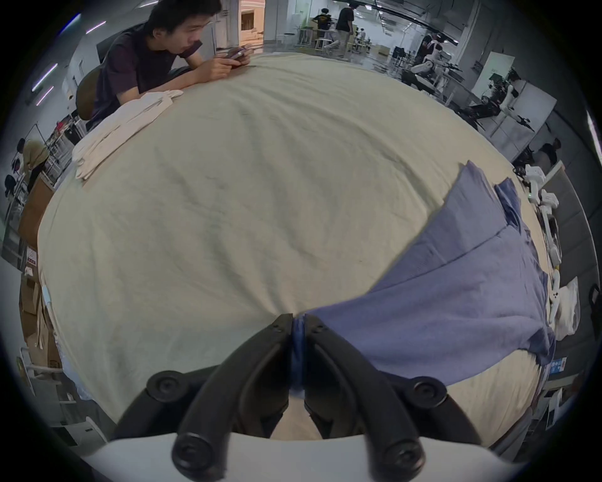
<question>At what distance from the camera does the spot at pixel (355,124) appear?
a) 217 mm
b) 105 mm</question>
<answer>a) 217 mm</answer>
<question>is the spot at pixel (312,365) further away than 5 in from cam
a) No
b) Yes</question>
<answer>a) No</answer>
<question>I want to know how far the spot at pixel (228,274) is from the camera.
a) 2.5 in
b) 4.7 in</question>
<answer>b) 4.7 in</answer>
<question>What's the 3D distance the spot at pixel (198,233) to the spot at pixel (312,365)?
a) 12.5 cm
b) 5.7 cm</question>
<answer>a) 12.5 cm</answer>
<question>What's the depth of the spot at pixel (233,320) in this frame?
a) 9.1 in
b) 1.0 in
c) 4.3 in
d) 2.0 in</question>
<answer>c) 4.3 in</answer>
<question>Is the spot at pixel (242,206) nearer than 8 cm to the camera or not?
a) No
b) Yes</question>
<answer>a) No</answer>
